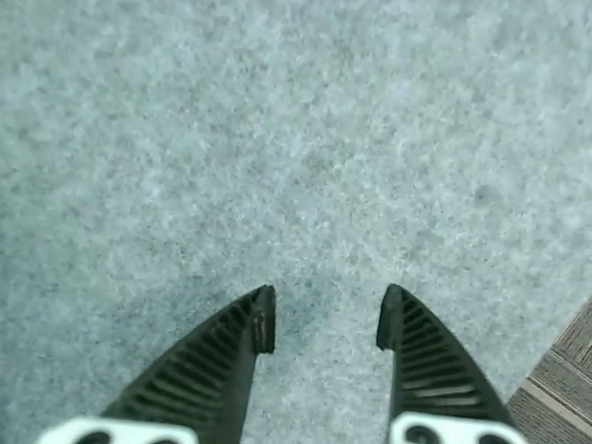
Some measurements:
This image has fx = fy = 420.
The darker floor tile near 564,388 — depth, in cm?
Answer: 96.3 cm.
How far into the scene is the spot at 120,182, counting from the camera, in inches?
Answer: 5.5 in.
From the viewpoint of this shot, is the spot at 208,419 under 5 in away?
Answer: Yep.
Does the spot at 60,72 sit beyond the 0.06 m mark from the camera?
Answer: Yep.
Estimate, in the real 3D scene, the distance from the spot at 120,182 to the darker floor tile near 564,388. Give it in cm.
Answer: 112.4 cm.
